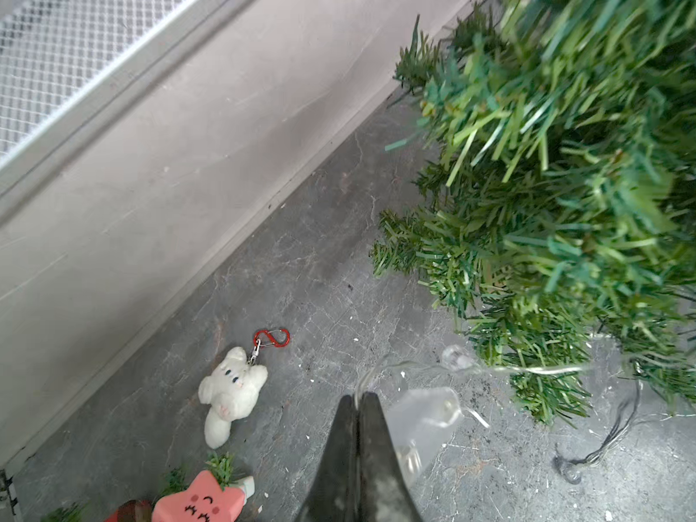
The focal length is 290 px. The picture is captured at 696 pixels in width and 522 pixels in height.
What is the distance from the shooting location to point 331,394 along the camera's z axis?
14.44 inches

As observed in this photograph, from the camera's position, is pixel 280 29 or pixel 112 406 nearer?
pixel 280 29

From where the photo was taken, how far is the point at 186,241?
1.440 ft

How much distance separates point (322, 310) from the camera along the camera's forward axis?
15.81 inches

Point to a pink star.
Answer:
(200, 502)

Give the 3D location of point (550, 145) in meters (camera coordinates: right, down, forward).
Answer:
(0.080, -0.043, 0.110)

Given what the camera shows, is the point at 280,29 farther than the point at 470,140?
Yes

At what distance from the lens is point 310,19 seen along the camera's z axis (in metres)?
0.35

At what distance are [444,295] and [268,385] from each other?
0.29m

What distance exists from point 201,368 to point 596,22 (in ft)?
1.58

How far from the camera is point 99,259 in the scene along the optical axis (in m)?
0.37

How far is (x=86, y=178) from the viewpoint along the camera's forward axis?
309mm

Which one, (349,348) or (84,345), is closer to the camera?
(349,348)

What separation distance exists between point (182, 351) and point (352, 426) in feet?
1.41

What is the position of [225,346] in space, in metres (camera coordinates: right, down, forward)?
(-0.169, 0.111, 0.419)

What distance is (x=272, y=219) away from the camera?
0.47 m

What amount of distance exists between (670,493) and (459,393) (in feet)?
0.65

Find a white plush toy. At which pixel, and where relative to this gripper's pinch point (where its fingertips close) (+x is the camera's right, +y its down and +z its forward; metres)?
[232,392], offset (-0.139, 0.098, 0.261)

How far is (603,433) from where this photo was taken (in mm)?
293
